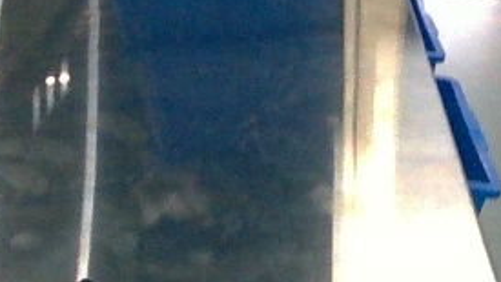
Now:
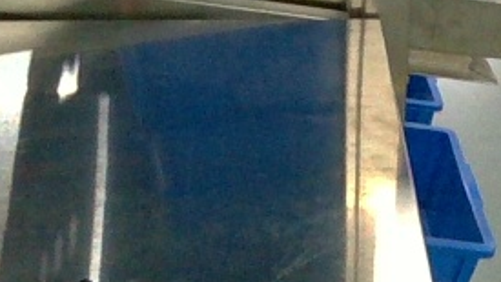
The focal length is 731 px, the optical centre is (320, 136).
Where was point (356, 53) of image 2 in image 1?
out of view
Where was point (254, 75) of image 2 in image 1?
out of view
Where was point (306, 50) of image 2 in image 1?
out of view
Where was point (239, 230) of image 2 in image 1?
[223, 74]
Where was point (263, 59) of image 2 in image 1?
out of view
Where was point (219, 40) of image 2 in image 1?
out of view
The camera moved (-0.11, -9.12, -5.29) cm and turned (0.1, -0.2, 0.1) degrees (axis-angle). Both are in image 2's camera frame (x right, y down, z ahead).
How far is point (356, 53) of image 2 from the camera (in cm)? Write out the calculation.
Match in image 1: out of view, so can't triangulate
Depth by eye ≈ 67.9 cm
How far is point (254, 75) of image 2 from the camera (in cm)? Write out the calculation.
Match in image 1: out of view, so can't triangulate
Depth by eye ≈ 64.1 cm
